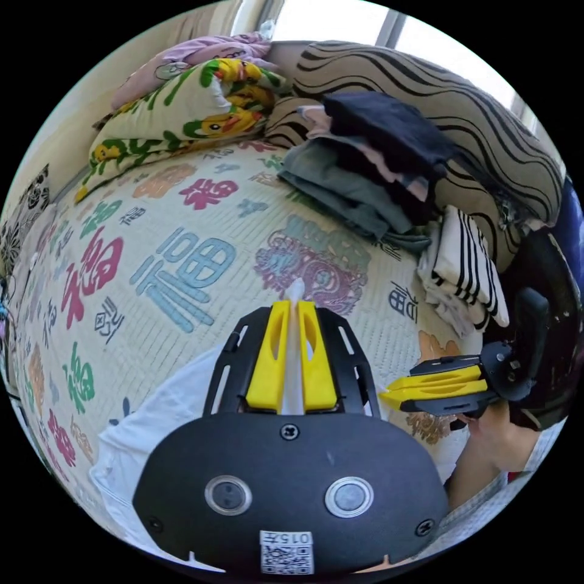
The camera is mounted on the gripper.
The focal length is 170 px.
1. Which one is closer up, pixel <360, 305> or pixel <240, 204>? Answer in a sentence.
Between pixel <360, 305> and pixel <240, 204>, the one more in the foreground is pixel <360, 305>.
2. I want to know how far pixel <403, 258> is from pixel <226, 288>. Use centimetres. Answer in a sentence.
The vector from pixel <403, 258> to pixel <226, 288> has a length of 32.6 cm.
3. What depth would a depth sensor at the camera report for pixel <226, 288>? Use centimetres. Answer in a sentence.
Seen from the camera, pixel <226, 288> lies at a depth of 21.1 cm.
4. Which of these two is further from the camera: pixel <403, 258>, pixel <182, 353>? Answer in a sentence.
Of pixel <403, 258> and pixel <182, 353>, the more distant from the viewpoint is pixel <403, 258>.
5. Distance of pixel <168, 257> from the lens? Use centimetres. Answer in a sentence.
The camera sees pixel <168, 257> at a depth of 21.5 cm.
